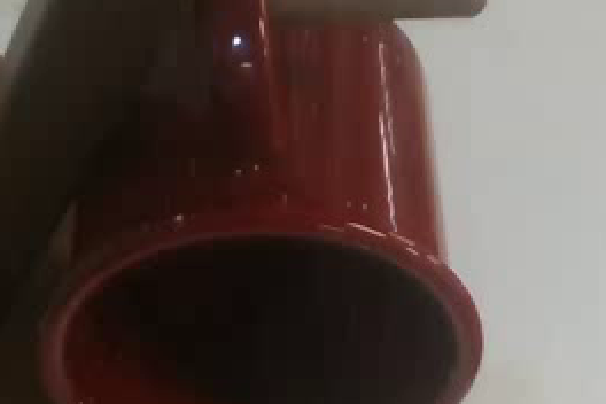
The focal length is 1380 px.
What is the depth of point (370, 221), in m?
0.29
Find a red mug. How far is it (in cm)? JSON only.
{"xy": [262, 315], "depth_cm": 38.7}
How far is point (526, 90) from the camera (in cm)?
55.3
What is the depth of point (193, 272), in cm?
38.5
